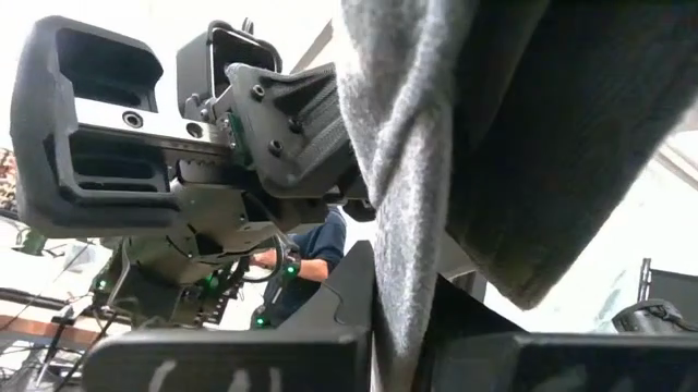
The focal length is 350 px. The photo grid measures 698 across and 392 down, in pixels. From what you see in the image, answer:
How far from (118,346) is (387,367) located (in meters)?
0.050

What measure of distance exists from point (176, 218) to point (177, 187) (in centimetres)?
1.8

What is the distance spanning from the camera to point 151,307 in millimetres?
222

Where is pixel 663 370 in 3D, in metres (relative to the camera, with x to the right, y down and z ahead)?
(0.032, 0.018, 0.036)

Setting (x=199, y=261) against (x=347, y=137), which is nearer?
(x=347, y=137)

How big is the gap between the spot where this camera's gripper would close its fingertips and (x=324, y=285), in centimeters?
3.9

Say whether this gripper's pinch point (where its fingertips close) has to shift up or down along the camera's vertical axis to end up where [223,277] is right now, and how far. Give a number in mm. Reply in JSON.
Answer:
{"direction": "down", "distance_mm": 38}

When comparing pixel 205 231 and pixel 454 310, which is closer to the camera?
pixel 454 310

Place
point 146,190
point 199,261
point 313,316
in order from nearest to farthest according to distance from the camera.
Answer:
point 313,316, point 146,190, point 199,261

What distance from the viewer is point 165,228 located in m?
0.116

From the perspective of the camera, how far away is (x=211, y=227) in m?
0.168

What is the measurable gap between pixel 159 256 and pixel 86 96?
111 mm

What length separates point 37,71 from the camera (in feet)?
0.321

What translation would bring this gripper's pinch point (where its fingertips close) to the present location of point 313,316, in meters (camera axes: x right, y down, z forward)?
(-0.017, 0.001, -0.048)

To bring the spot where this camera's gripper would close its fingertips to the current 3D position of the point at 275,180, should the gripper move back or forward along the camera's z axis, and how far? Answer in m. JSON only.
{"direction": "forward", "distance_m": 0.026}

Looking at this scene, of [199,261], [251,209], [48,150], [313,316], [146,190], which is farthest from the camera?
[199,261]

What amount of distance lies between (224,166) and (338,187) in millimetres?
50

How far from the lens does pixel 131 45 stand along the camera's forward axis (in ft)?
0.405

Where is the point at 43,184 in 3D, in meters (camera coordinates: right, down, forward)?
(-0.081, -0.004, 0.091)

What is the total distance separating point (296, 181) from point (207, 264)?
3.89 inches

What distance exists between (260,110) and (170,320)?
0.563ft

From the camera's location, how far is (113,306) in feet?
0.699

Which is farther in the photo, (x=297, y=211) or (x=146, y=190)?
(x=297, y=211)

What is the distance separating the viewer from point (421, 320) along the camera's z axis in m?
0.064

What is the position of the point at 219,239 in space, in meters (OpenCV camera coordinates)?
(-0.066, 0.020, 0.177)

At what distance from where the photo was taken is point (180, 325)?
0.243 metres

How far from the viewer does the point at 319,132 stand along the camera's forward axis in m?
0.143
